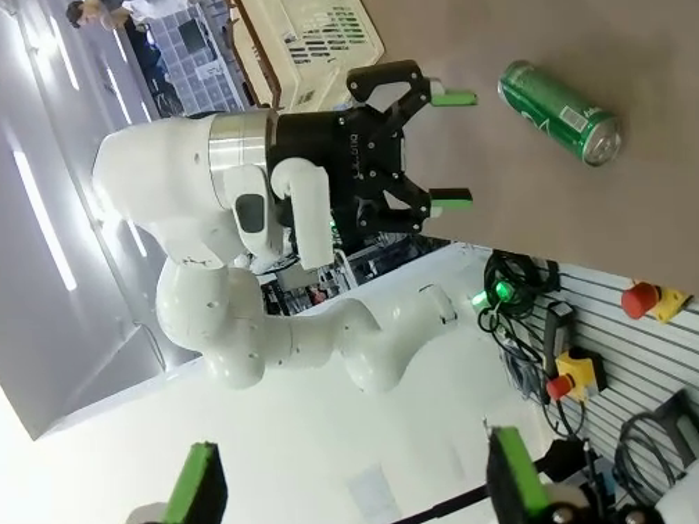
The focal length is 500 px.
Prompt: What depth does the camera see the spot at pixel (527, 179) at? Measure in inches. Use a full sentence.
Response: Measured from the camera, the spot at pixel (527, 179) is 23.6 inches away.

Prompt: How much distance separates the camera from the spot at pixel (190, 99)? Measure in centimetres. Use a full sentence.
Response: The spot at pixel (190, 99) has a depth from the camera of 672.8 centimetres.

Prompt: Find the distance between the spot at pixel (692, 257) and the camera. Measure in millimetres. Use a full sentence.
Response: The depth of the spot at pixel (692, 257) is 369 millimetres.

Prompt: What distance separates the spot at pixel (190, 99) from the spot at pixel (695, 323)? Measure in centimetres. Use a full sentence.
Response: The estimated distance from the spot at pixel (695, 323) to the spot at pixel (190, 99) is 718.7 centimetres.

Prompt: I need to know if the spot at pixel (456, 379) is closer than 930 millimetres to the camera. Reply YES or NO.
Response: NO

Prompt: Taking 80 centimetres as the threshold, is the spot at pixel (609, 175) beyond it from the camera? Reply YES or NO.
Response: NO

